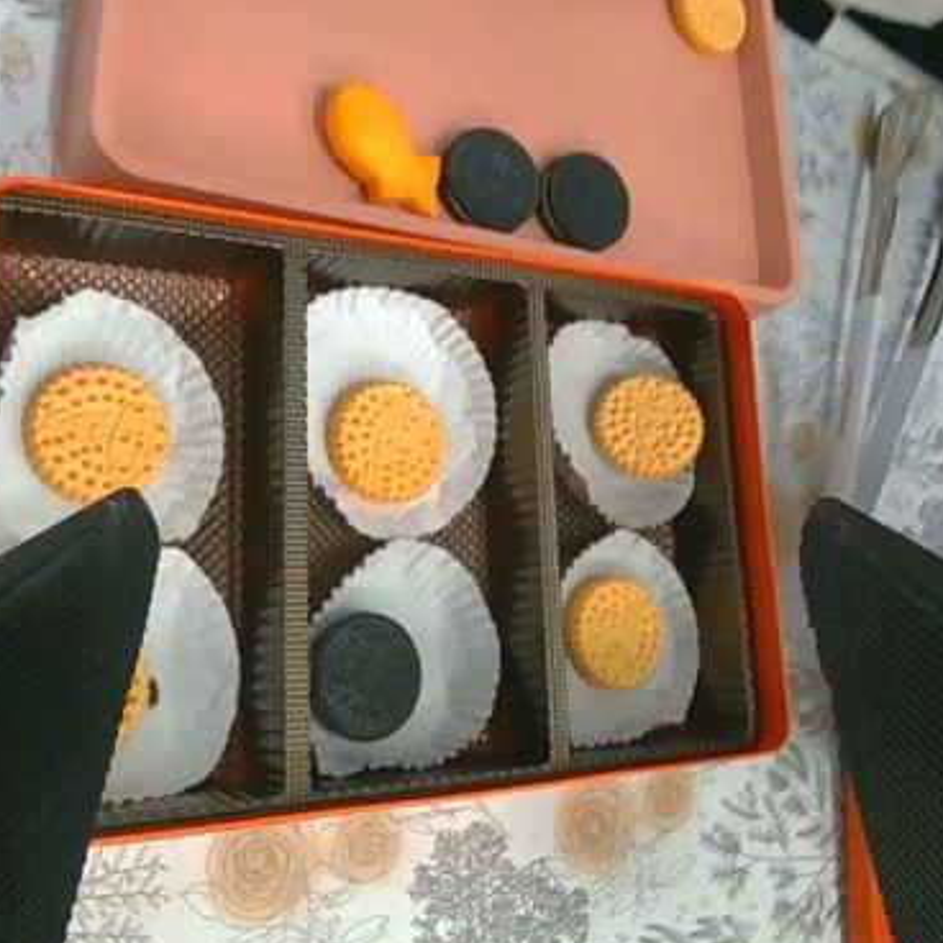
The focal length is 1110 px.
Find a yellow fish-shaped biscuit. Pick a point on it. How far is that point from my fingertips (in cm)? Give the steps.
Where the fingertips would meet: pixel (481, 512), depth ≈ 14.9 cm
Yellow fish-shaped biscuit: pixel (367, 131), depth ≈ 43.4 cm
Forward = object depth - fingertip depth = 43.4 - 14.9 = 28.5 cm
Right of the fingertips ≈ -4.9 cm
Down from the fingertips ≈ -11.4 cm
Straight-line distance = √(forward² + right² + down²) = √(28.5² + (-4.9)² + (-11.4)²) = 31.1 cm
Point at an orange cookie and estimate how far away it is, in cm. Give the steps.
Location: (96, 424)
Edges: (26, 433), (170, 433)
Span in pixels = 170 - 26 = 144 px
Real span ≈ 4.7 cm
Depth = focal length · real span / span in pixels = 1110 · 4.7 / 144 = 36.2 cm
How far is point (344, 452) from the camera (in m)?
0.420
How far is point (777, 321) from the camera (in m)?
0.591
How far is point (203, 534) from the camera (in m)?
0.392
